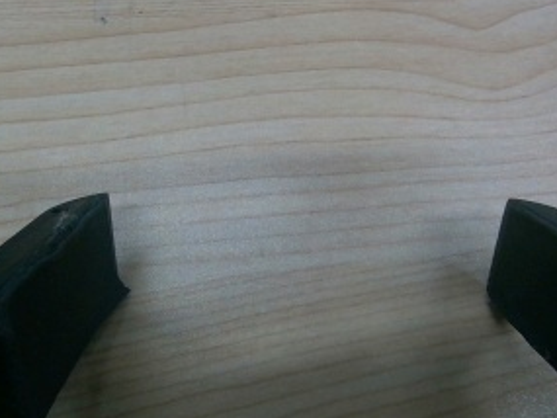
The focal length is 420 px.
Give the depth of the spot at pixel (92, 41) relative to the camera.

Roughly 12.7 cm from the viewpoint.

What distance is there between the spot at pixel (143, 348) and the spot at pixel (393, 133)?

About 8.4 cm.

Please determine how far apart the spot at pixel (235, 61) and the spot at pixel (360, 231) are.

6.3 cm or so.

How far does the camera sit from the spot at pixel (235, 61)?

Close to 12.6 cm.

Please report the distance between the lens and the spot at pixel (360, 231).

10.5 cm or so.

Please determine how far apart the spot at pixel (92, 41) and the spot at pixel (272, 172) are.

Somewhere around 7.2 cm.

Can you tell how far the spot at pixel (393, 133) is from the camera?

11.8 cm, roughly.

